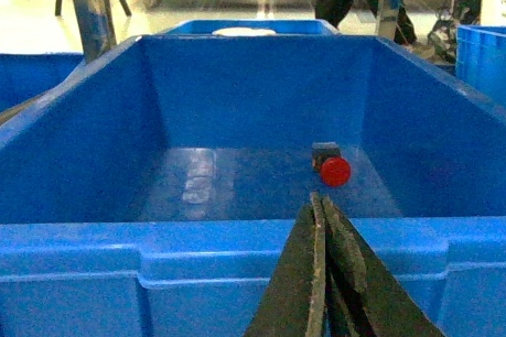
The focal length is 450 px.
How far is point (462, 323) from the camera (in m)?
0.210
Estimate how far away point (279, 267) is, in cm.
7.9
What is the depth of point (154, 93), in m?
0.637
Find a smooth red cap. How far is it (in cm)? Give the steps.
Pixel: (336, 170)
Edge pixels: (325, 182), (347, 161)
Span in pixels = √((347 - 325)² + (182 - 161)²) = 30 px
Real span ≈ 3.8 cm
Depth = focal length × real span / span in pixels = 450 × 3.8 / 30 = 57.0 cm
